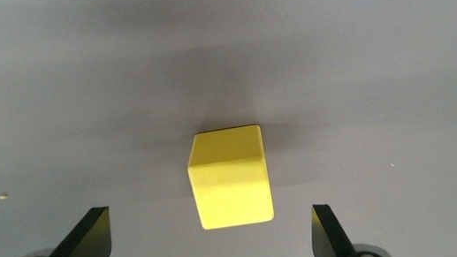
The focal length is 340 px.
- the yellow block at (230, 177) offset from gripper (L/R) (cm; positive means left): -0.9
